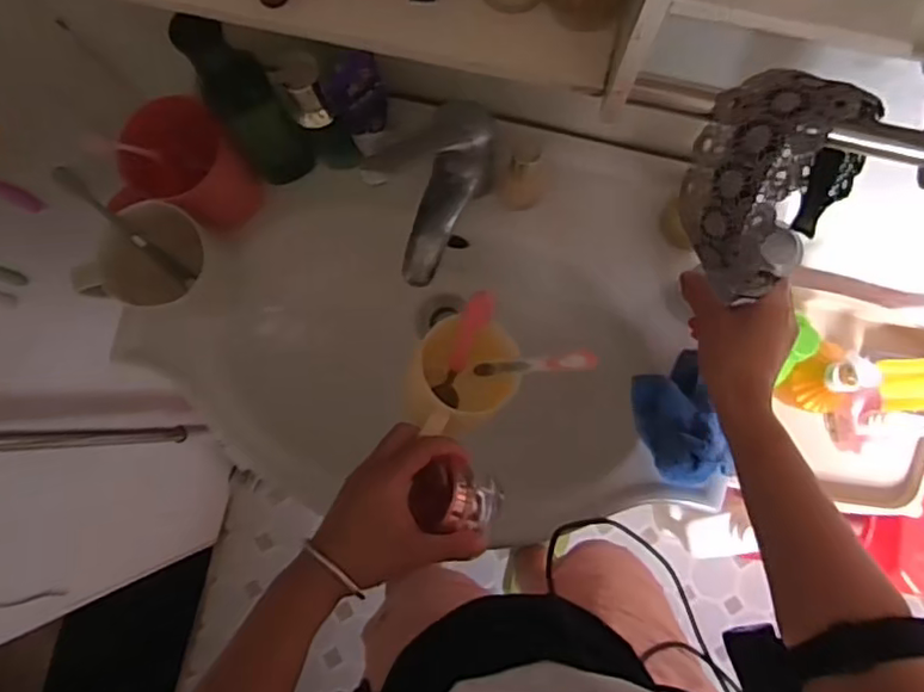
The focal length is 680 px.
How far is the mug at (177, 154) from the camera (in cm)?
60.6
